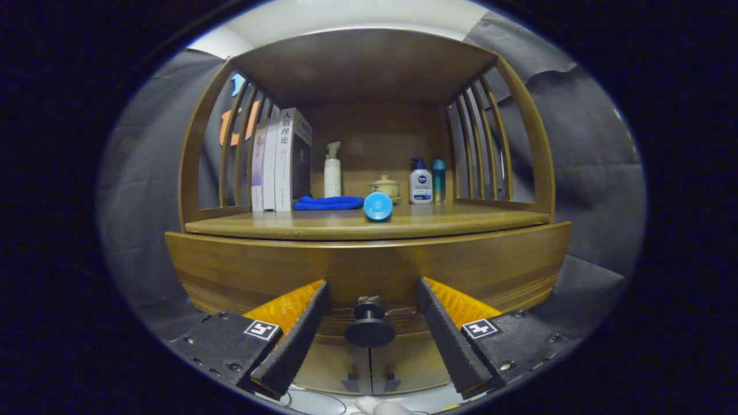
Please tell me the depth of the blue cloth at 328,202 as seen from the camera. Approx. 37.7 cm.
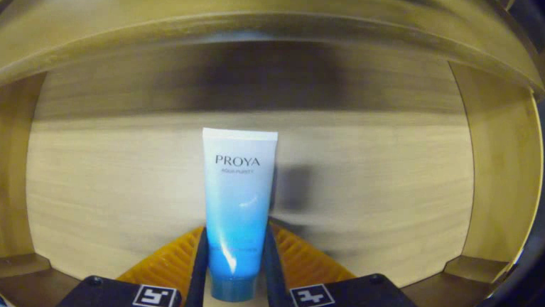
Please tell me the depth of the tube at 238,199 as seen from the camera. Approx. 11.5 cm.
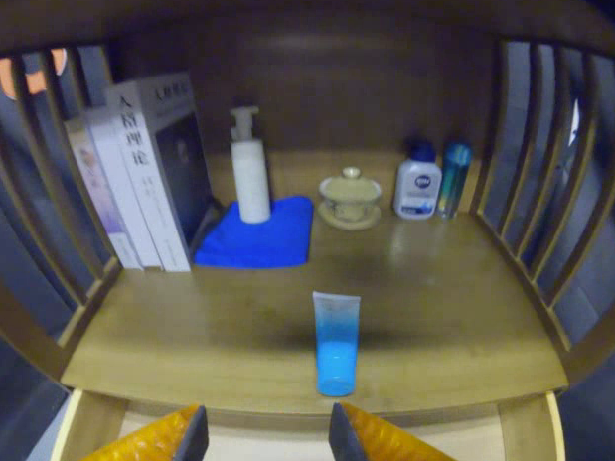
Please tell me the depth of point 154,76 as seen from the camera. Approx. 25.8 cm.
